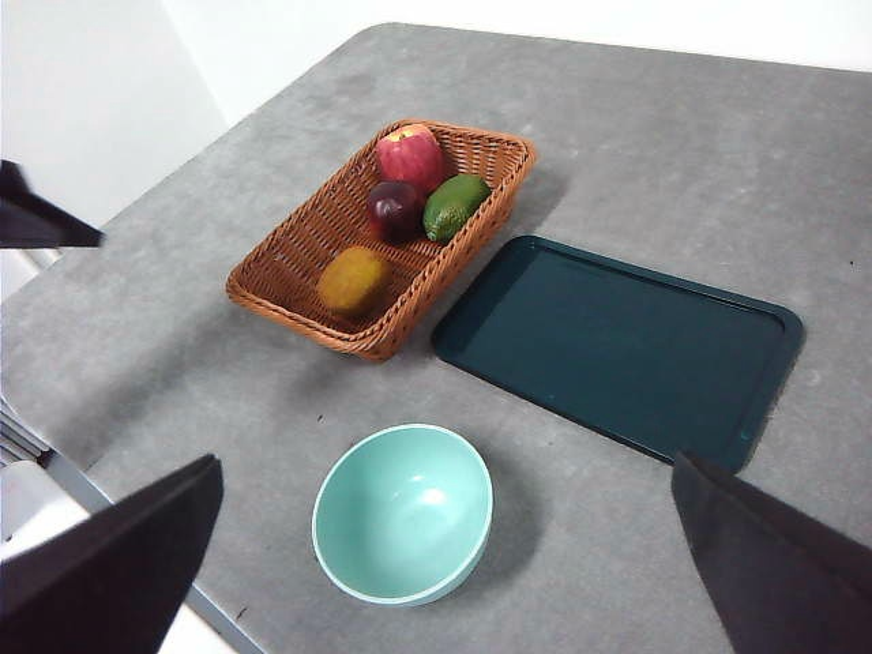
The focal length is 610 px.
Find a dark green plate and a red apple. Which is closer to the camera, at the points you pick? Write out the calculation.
Dark green plate: at (668, 364), depth ≈ 47.5 cm
Red apple: at (406, 153), depth ≈ 61.8 cm
Depths: 47.5 < 61.8
Answer: dark green plate
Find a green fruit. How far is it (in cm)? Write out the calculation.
Location: (455, 200)
Edges: (426, 234), (475, 176)
Size in pixels = sqrt((475 - 426)^2 + (234 - 176)^2) = 76 px
Real size ≈ 7.3 cm
Depth = focal length * real size / size in pixels = 610 * 7.3 / 76 = 58.6 cm
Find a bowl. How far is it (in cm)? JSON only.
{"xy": [403, 504], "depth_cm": 44.1}
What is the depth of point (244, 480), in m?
0.497
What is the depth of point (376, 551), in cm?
42.2
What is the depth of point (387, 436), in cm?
43.3
